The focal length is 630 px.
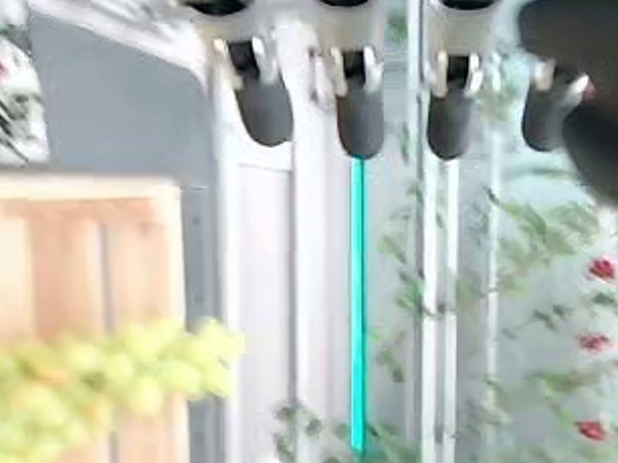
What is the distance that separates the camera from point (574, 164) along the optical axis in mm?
77

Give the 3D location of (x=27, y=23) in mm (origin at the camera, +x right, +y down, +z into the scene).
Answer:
(-206, -152, 553)

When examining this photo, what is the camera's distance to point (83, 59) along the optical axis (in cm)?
60.6

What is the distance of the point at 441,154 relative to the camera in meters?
0.188

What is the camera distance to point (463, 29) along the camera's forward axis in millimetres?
148

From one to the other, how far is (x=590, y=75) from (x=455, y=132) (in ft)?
0.369

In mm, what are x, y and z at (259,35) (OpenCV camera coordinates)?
(-10, -44, 157)

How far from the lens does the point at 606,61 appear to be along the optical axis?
0.065 meters

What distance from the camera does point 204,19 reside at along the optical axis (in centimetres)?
14.9

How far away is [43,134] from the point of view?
55.0 centimetres

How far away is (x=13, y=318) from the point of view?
20.75 inches

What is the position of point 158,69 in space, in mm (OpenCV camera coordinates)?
(-145, -158, 706)

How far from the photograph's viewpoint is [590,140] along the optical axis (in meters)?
0.071
